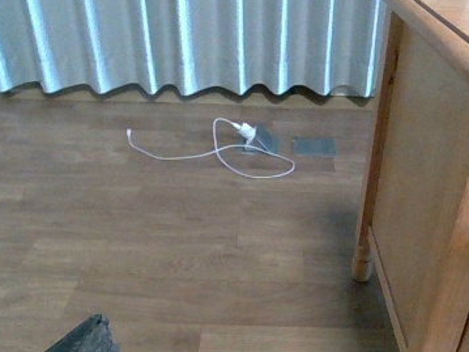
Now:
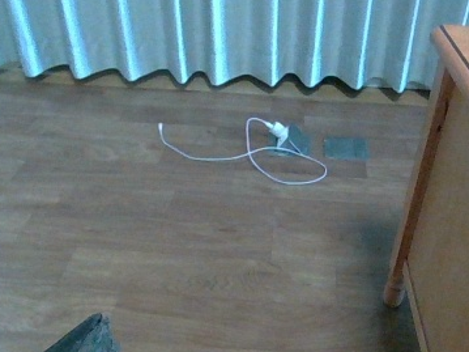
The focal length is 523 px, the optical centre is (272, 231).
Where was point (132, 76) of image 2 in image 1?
[102, 89]
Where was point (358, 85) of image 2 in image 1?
[325, 91]
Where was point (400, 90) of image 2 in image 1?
[366, 95]
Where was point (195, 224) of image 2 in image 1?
[161, 215]
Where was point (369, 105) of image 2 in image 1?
[337, 111]
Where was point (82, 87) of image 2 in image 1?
[53, 101]
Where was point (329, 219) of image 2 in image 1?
[297, 207]
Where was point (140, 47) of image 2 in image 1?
[109, 60]
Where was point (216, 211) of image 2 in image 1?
[182, 203]
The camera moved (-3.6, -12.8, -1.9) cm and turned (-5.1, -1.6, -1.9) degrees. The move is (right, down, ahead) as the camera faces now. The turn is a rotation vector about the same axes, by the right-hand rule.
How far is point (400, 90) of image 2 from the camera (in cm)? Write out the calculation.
Match in image 1: (366, 95)
Lens distortion: small
With the camera's turn undone = (366, 95) rotated by (5.1, 1.6, 1.9) degrees = (389, 47)
Shift in y = 47 − 90 = -43 px
Pixels from centre = 47 − 231 = -184 px
Depth = (focal length × move down − pixels from centre × move ahead) ÷ shift = (523 × (-12.8) − (-184) × (-1.9)) ÷ (-43) = (-6694.4 − 349.6) ÷ (-43) = -7044 ÷ (-43) = 163.8 cm
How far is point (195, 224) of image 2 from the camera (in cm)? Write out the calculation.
Match in image 1: (161, 215)
Lens distortion: small
With the camera's turn undone = (161, 215) rotated by (5.1, 1.6, 1.9) degrees = (177, 165)
Shift in y = 165 − 224 = -59 px
Pixels from centre = 165 − 231 = -66 px
Depth = (focal length × move down − pixels from centre × move ahead) ÷ shift = (523 × (-12.8) − (-66) × (-1.9)) ÷ (-59) = (-6694.4 − 125.4) ÷ (-59) = -6819.8 ÷ (-59) = 115.6 cm
